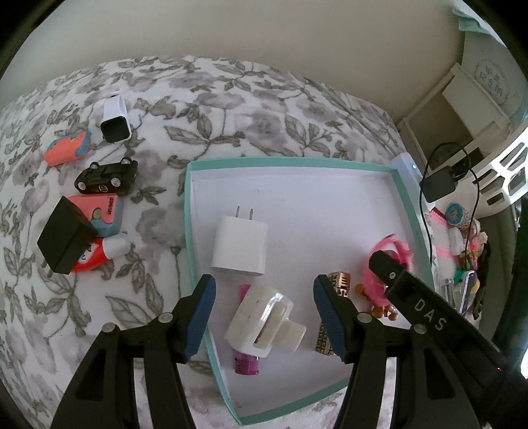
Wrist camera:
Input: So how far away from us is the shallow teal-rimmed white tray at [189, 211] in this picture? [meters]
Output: about 0.150 meters
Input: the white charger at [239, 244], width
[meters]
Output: about 0.040 meters
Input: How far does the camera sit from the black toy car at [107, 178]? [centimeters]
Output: about 13.9 centimeters
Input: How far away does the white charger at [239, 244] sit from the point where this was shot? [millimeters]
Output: about 152 millimeters
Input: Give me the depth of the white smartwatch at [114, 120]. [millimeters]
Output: about 144 millimeters
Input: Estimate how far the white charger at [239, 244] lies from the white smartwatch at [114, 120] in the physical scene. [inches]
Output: about 7.2 inches
